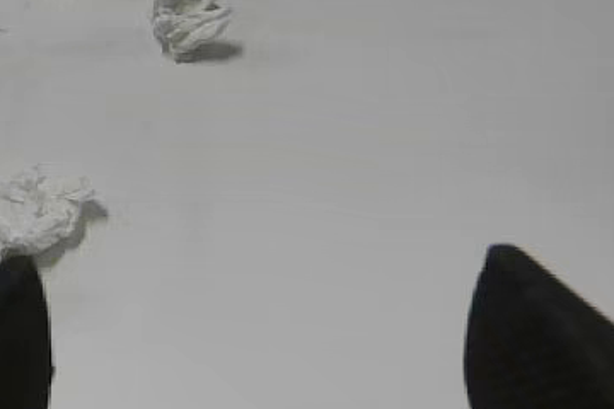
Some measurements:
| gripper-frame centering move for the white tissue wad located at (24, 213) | 101 millimetres left, 106 millimetres down. |
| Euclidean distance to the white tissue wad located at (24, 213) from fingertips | 267 millimetres. |
